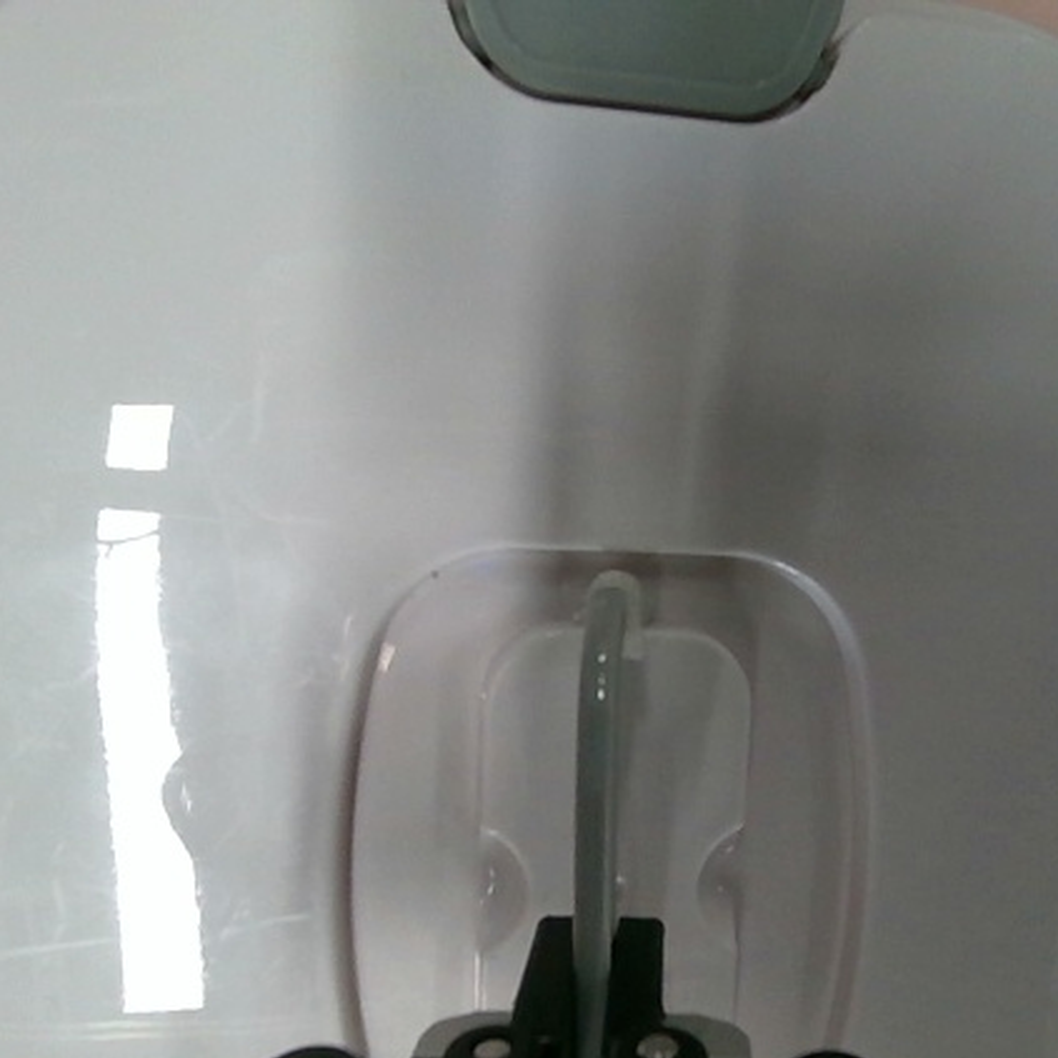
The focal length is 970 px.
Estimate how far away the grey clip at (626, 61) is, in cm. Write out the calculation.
Actual span ≈ 6.2 cm
Endpoints: (481, 61), (821, 61)
Span in the image = 821 - 481 = 340 px
Distance = focal length · actual span / span in the image = 970 · 6.2 / 340 = 17.7 cm
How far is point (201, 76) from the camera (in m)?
0.164
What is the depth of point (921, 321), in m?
0.190
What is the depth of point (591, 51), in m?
0.173
